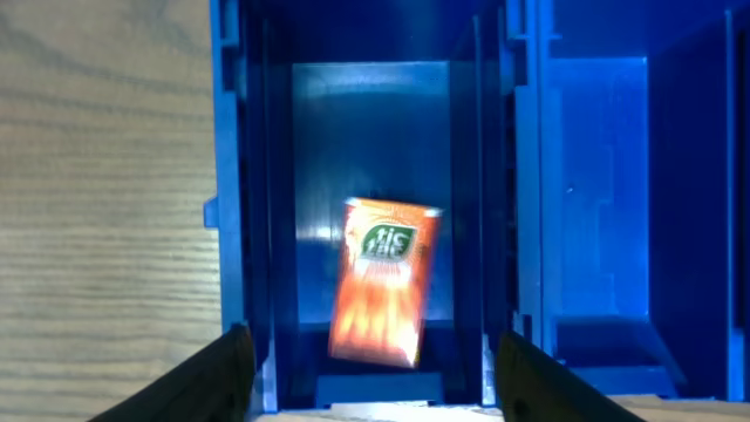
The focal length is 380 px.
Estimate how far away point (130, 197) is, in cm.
19.8
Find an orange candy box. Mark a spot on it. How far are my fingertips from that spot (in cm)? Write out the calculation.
Where the fingertips would meet: at (367, 352), depth ≈ 9.6 cm
Orange candy box: at (383, 281), depth ≈ 16.3 cm
Forward = object depth - fingertip depth = 16.3 - 9.6 = 6.7 cm
Right of the fingertips ≈ 0.7 cm
Down from the fingertips ≈ -0.6 cm
Total distance = √(forward² + right² + down²) = √(6.7² + 0.7² + (-0.6)²) = 6.8 cm
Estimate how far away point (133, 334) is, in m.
0.198
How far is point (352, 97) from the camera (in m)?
0.197
